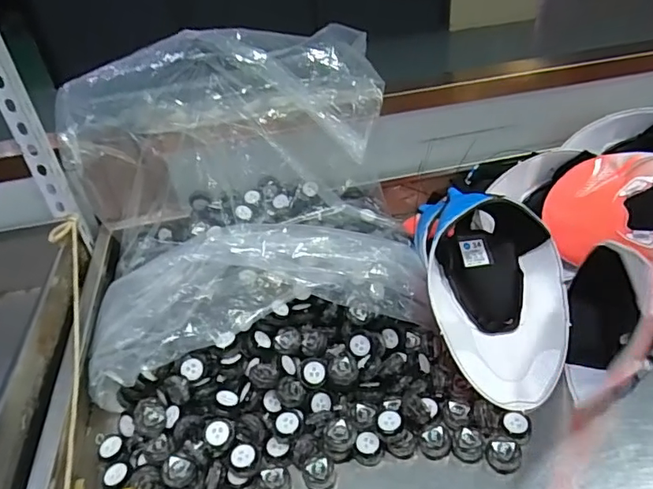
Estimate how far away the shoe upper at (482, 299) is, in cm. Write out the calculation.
Edges: (469, 192), (527, 412)
Actual size ≈ 22.5 cm
Size in the image = √((527 - 469)² + (412 - 192)²) = 228 px
Focal length ≈ 510 px
Depth = focal length · actual size / size in the image = 510 · 22.5 / 228 = 50.3 cm
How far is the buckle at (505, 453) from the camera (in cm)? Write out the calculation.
Edges: (503, 437), (503, 474)
Actual size ≈ 3.1 cm
Size in the image = 474 - 437 = 37 px
Depth = focal length · actual size / size in the image = 510 · 3.1 / 37 = 42.7 cm
